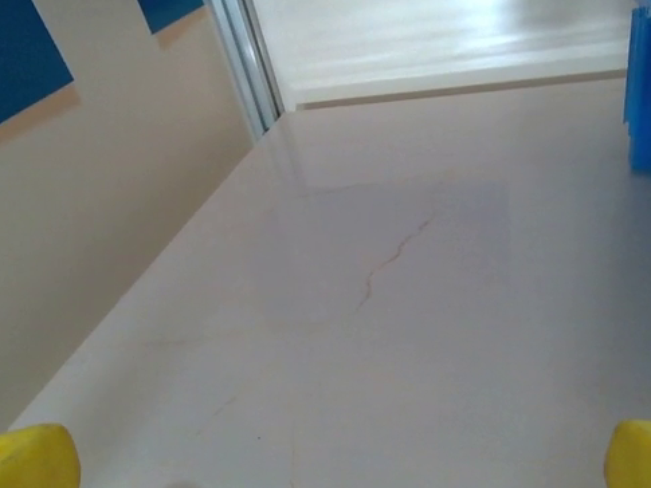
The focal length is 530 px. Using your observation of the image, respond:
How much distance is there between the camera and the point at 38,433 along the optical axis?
0.280ft

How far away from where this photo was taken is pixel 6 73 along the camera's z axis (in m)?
0.349

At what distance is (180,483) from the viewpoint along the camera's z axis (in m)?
0.243

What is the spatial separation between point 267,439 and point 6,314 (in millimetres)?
214

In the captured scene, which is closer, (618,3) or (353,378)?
(353,378)

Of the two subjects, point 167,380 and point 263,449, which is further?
point 167,380

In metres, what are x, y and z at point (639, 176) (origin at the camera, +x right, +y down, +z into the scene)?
(0.209, -0.045, 0.348)

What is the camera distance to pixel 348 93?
0.603 meters

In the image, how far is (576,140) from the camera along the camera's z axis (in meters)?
0.404

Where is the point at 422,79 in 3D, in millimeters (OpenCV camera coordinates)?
(104, -176, 566)

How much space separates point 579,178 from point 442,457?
0.233m

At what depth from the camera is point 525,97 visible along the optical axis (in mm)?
488

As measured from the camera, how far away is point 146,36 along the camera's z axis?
472mm

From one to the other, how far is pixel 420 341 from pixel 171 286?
0.192 metres

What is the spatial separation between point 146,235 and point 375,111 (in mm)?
257

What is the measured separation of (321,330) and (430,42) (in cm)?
36.6

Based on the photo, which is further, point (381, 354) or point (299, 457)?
point (381, 354)

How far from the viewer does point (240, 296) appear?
0.348 metres

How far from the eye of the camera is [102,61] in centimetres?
42.5

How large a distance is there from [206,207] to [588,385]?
0.337 metres

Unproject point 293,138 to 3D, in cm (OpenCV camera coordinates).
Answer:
(-3.3, -10.7, 54.3)

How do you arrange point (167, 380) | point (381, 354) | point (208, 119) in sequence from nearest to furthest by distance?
point (381, 354) < point (167, 380) < point (208, 119)

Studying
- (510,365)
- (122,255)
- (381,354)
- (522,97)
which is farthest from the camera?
(522,97)
